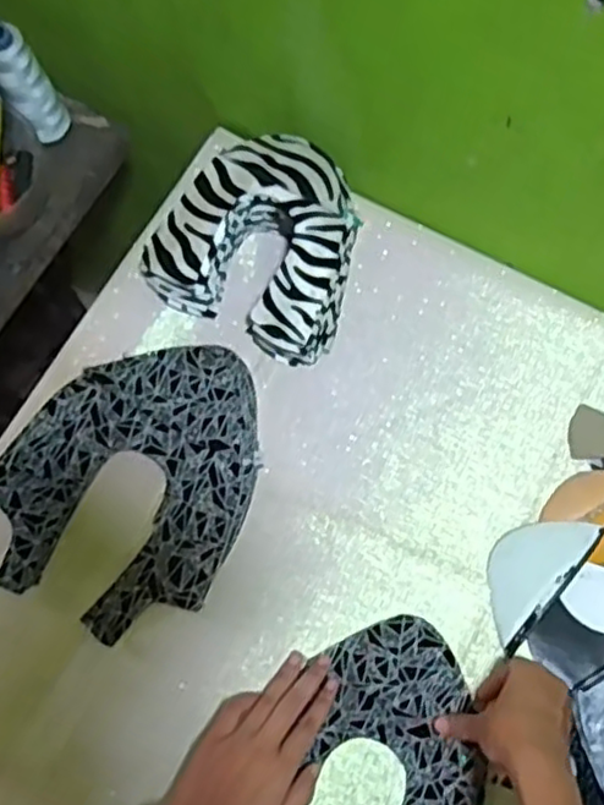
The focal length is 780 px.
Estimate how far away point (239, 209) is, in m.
0.639
